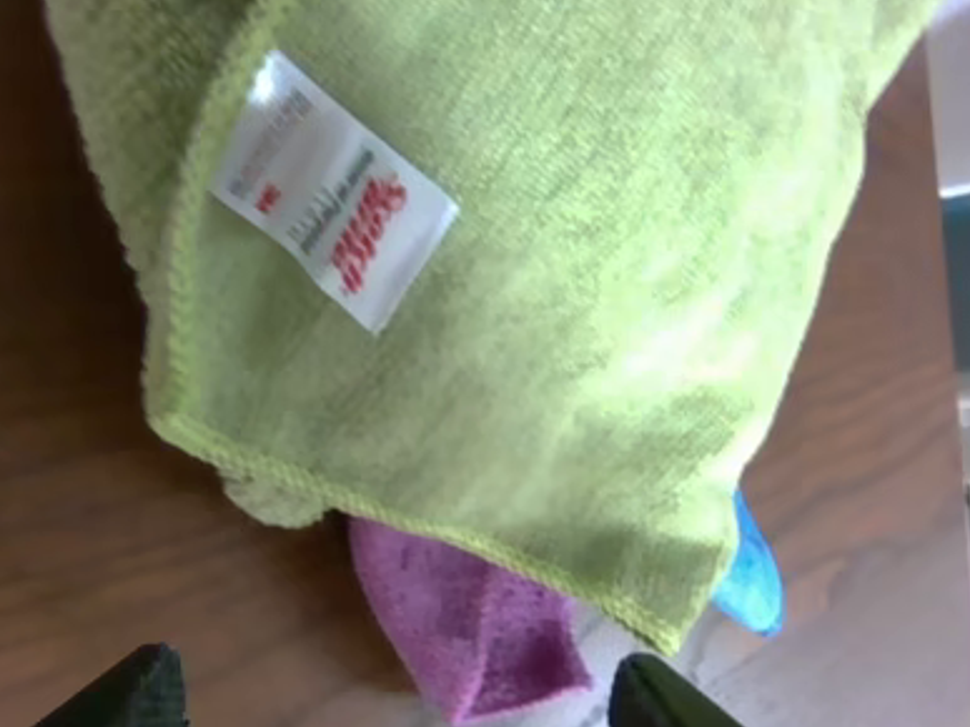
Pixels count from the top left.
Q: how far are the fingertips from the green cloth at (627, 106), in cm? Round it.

10

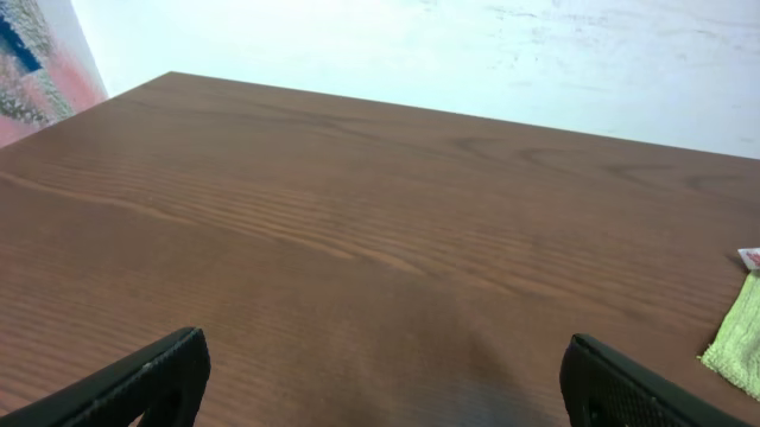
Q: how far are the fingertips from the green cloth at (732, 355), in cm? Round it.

32

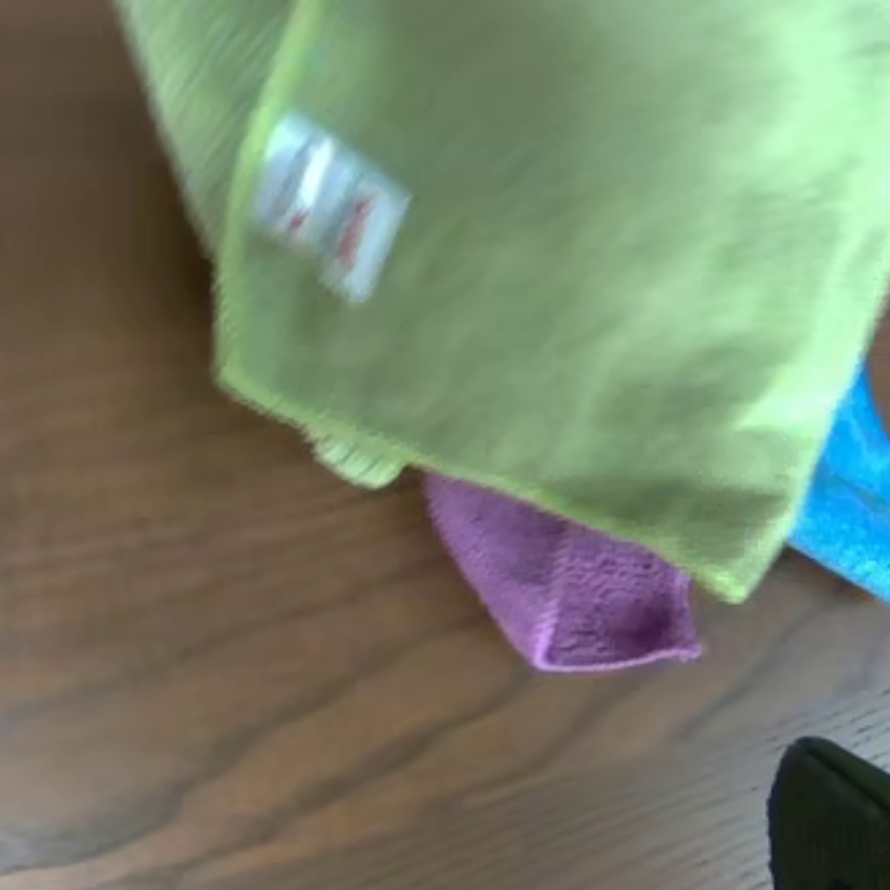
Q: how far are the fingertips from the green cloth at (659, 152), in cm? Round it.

14

